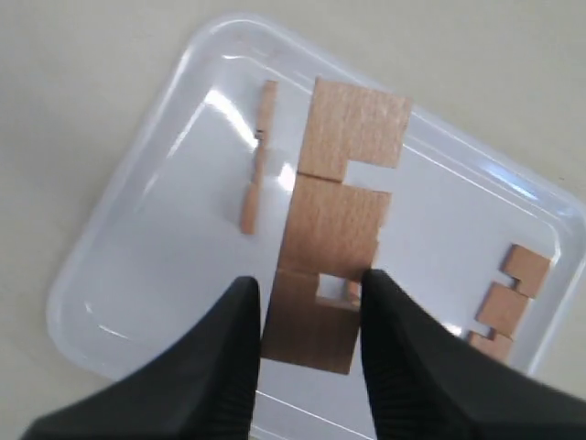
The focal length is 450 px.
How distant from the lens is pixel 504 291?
10.62 inches

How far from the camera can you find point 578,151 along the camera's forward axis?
10.95 inches

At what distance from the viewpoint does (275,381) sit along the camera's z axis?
6.7cm

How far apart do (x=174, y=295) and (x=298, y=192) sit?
0.153 meters

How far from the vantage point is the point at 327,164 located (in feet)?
0.368

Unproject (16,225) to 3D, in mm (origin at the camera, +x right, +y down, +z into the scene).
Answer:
(-138, 12, 229)

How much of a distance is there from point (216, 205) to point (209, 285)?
0.142ft

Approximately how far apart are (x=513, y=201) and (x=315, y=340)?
204 mm

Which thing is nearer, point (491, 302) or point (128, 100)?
point (128, 100)

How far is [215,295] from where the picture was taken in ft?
0.804

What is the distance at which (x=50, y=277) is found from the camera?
9.14 inches

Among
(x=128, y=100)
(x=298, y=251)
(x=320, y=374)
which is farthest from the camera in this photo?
(x=320, y=374)

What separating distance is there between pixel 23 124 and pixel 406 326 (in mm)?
221

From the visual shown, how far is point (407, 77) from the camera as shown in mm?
259

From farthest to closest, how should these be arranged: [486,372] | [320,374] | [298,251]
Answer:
[320,374] → [298,251] → [486,372]

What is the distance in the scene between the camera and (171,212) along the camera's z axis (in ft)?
0.785

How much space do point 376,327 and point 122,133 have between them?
18.7 centimetres

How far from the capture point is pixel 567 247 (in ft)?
0.899

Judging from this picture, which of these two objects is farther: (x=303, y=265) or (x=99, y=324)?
(x=99, y=324)

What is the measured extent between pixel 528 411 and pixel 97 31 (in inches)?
9.60

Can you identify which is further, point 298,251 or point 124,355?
point 124,355

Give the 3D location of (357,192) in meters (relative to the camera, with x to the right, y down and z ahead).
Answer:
(0.017, -0.002, 0.114)

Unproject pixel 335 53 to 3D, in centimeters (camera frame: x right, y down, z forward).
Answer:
(2.4, -8.2, 25.2)
